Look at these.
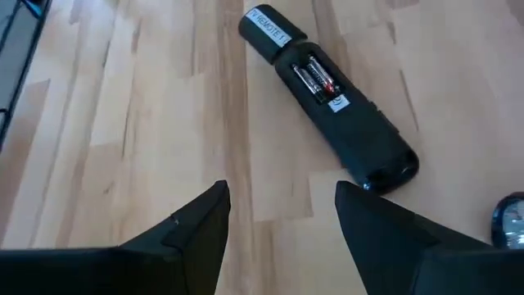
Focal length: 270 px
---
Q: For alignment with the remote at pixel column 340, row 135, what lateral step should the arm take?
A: right 4.4 centimeters
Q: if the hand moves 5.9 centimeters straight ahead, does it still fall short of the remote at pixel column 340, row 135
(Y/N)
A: Y
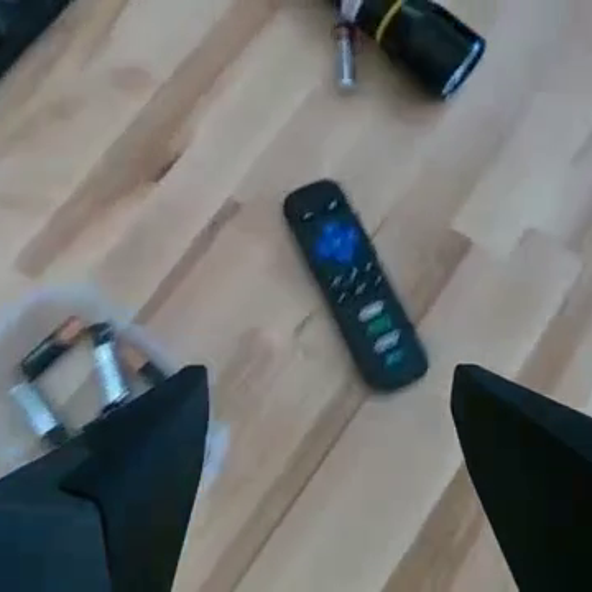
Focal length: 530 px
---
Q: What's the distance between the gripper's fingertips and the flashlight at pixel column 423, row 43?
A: around 30.6 centimeters
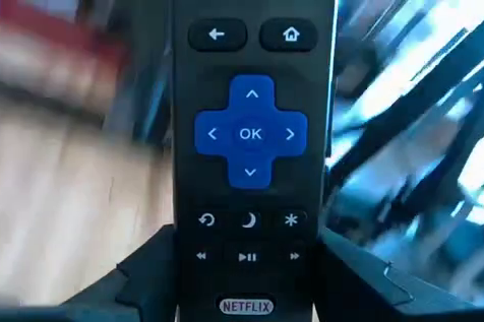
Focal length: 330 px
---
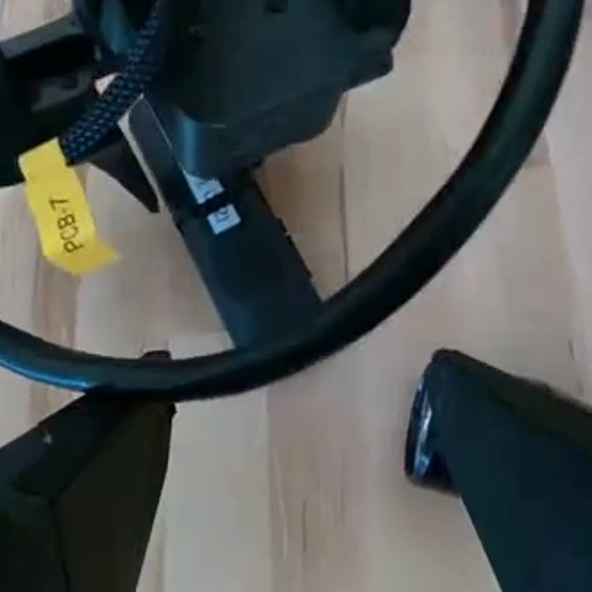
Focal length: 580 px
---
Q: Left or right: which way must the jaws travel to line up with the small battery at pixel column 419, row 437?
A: right
